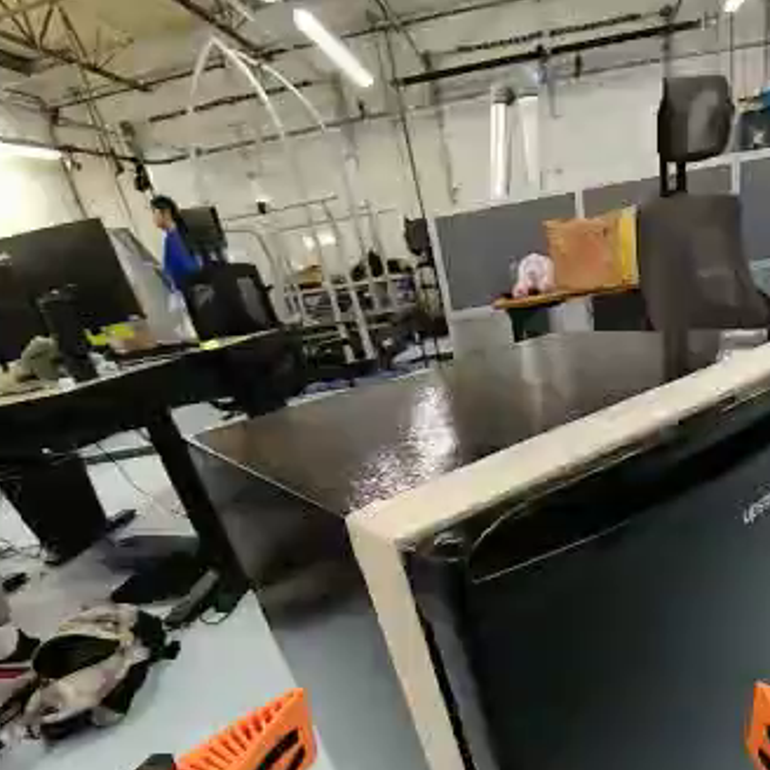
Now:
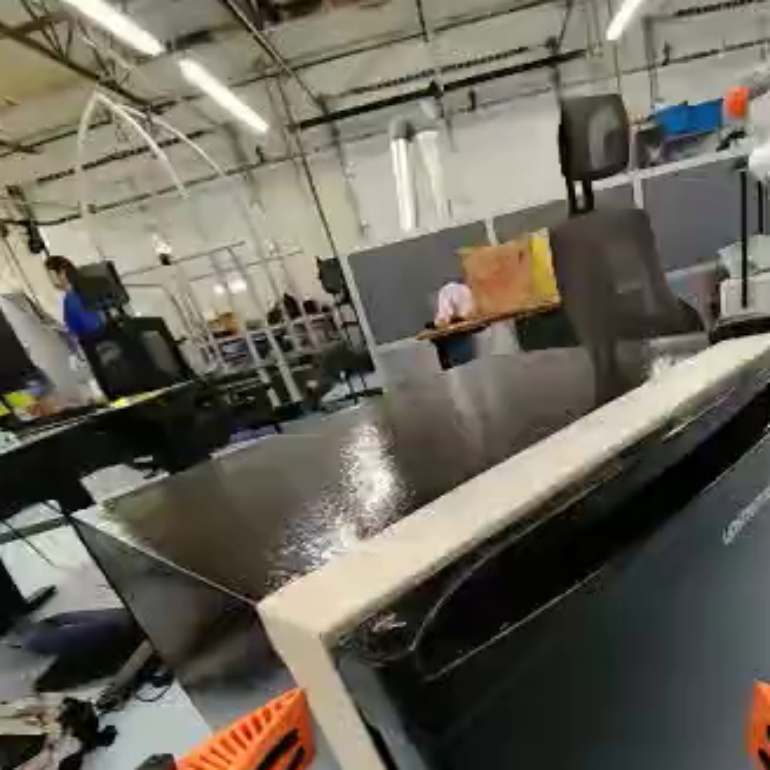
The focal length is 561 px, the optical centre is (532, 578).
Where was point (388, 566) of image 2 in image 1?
[453, 497]
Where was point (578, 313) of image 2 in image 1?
[655, 296]
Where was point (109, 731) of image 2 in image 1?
[173, 646]
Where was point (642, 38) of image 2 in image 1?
[761, 12]
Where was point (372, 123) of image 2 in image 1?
[474, 84]
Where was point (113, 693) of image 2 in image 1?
[181, 613]
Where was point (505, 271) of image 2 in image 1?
[589, 247]
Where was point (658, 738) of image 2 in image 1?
[661, 681]
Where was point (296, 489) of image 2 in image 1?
[378, 433]
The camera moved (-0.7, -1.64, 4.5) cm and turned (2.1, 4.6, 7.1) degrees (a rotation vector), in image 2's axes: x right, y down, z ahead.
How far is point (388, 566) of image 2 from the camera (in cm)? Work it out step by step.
Same point in image 1: (453, 497)
Lens distortion: small
With the camera's turn undone = (453, 497) rotated by (-2.1, -4.6, -7.1) degrees = (399, 530)
Disparity in y = 530 - 566 = -36 px
Pixels from centre = 530 - 578 = -48 px
Depth = (focal length * move down - pixels from centre * move ahead) / disparity = (561 * (-1.64) - (-48) * 4.5) / (-36) = (-920.04 - (-216)) / (-36) = -704.04 / (-36) = 19.6 cm
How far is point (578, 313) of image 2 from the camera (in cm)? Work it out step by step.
Same point in image 1: (655, 296)
Lens distortion: small
With the camera's turn undone = (655, 296) rotated by (-2.1, -4.6, -7.1) degrees = (574, 315)
Disparity in x = 574 - 578 = -4 px, too small to triangulate
Depth ~ 147.6 cm
